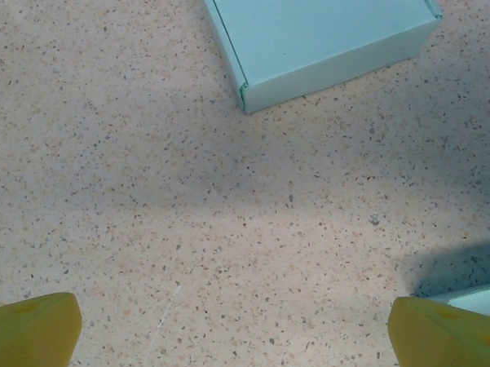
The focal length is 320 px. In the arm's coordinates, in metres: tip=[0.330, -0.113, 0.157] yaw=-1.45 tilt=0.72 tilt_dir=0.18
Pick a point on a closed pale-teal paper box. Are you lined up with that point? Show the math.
Closed pale-teal paper box: pixel (319, 42)
Spot straight below the gripper: (244, 289)
Offset right in the picture ~ 0.055 m
Offset up in the picture ~ 0.173 m
Picture right, in the arm's axes = (cos(yaw), sin(yaw)) = (cos(-1.45), sin(-1.45)) = (0.121, -0.993)
Picture up, in the arm's axes = (-sin(yaw), cos(yaw)) = (0.993, 0.121)
Move = offset right * picture right + offset up * picture up = 0.055 * (0.121, -0.993) + 0.173 * (0.993, 0.121) = (0.178, -0.034) m
New position = tip + move = (0.330, -0.113) + (0.178, -0.034) = (0.508, -0.147) m
Length of the move = sqrt(0.178**2 + (-0.034)**2) = 0.181 m
Lined up (within 0.02 m)? 0.181 >= 0.02, so no
